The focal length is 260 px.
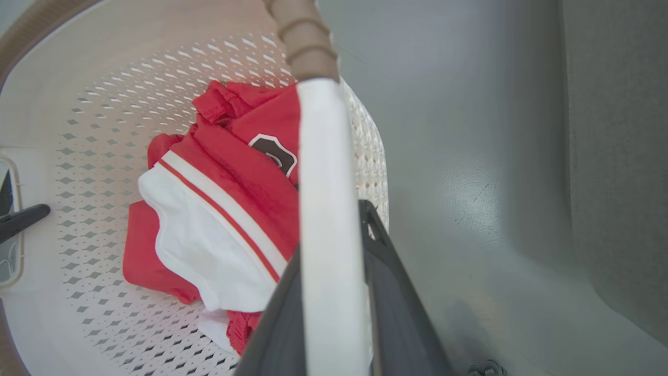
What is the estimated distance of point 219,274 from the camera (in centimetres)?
15.7

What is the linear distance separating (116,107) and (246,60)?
113mm

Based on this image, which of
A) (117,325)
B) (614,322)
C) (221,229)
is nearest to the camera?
(221,229)

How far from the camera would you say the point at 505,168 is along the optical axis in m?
0.30

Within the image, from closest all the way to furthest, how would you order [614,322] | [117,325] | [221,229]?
[221,229]
[117,325]
[614,322]

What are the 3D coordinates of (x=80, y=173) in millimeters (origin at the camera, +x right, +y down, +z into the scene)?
(-200, -11, 192)

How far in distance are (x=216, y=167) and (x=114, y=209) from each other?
134 mm

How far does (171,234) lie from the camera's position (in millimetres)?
169

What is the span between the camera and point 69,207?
18.7cm

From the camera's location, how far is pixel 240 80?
18.0cm

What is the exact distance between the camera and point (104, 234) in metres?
0.21

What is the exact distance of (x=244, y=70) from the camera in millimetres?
173

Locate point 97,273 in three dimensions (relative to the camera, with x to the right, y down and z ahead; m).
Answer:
(-0.193, 0.070, 0.199)

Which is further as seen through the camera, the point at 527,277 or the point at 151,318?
the point at 527,277

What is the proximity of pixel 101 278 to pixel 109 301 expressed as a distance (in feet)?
0.07

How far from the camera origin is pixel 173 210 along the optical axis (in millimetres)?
163

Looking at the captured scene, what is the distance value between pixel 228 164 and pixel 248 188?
2.0cm

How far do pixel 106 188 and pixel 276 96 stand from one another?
17.4 cm

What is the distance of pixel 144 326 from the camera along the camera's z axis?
19.8 cm

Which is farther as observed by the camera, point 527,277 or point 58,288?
point 527,277

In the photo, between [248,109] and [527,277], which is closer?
[248,109]

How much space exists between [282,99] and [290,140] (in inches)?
1.01

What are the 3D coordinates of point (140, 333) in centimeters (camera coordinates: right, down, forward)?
(-15.3, 11.6, 19.4)
